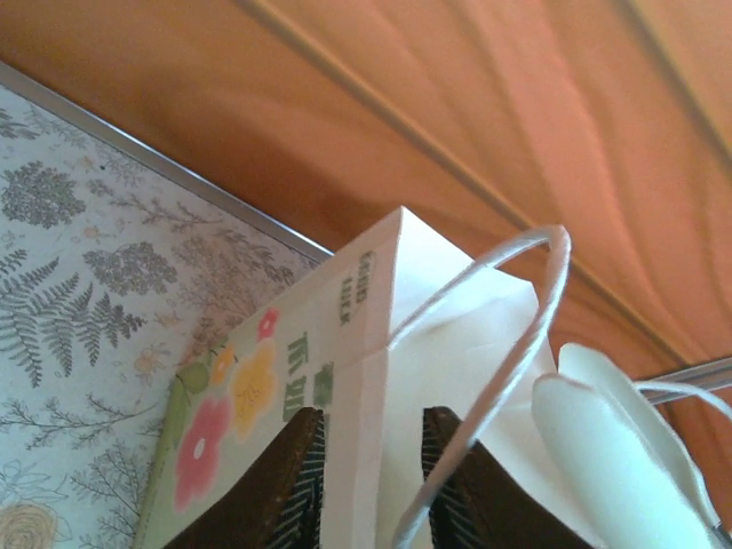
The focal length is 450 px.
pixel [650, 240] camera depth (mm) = 558
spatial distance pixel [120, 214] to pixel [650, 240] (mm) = 601
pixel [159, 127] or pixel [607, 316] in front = pixel [159, 127]
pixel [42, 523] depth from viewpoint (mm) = 275
